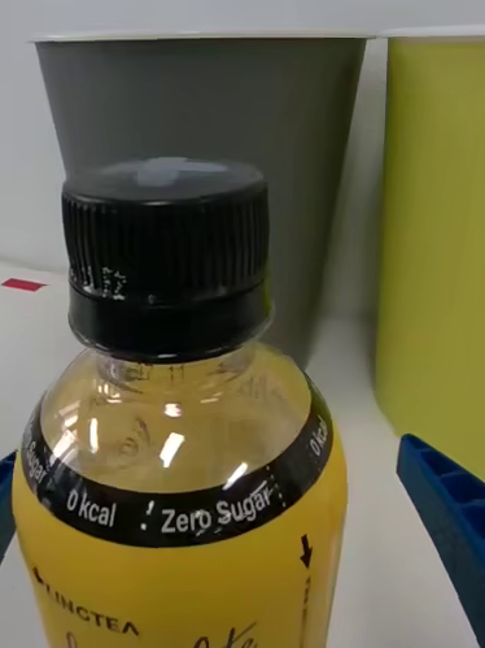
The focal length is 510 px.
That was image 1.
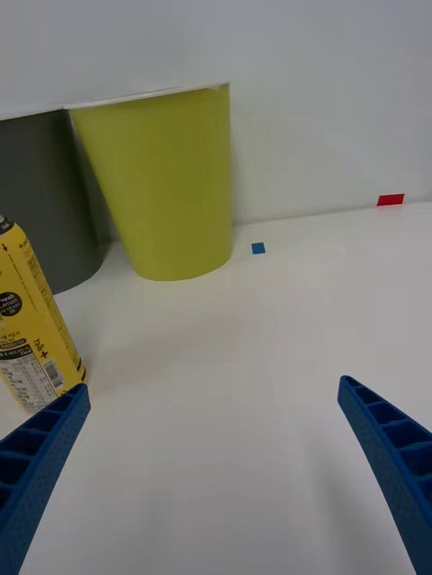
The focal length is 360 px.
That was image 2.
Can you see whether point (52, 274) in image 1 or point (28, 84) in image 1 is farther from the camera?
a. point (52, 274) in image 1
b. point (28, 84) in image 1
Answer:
a
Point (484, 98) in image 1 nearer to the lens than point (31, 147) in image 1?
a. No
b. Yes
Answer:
b
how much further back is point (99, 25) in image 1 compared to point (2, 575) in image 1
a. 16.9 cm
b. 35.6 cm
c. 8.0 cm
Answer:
a
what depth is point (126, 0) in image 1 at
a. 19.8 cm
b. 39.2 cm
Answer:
b
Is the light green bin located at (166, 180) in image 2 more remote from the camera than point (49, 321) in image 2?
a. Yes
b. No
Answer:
a
